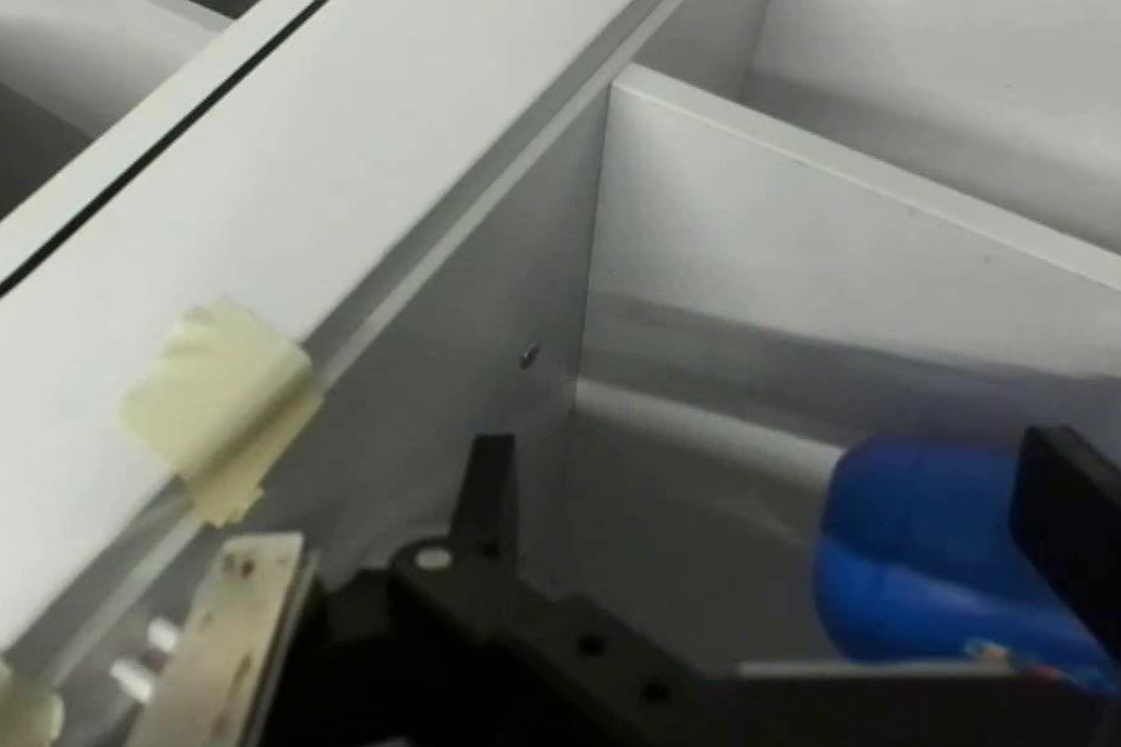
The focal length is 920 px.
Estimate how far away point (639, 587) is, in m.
0.331
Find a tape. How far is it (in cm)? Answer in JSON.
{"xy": [220, 408], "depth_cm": 12.8}
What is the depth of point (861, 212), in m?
0.193
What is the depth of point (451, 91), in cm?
17.4
